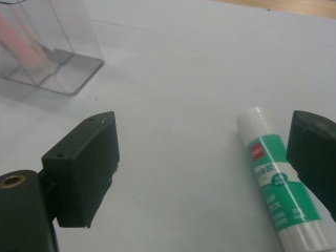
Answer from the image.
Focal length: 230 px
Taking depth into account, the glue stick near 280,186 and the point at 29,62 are 0.22 metres apart.
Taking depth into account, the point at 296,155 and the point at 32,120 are 0.21 metres apart.
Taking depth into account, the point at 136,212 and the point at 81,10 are 0.17 metres apart.
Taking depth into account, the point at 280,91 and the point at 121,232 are 0.18 metres apart.
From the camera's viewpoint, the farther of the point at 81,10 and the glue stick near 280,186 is the point at 81,10.
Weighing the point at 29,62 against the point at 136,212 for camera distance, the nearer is the point at 136,212.
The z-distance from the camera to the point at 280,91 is 0.21 metres.
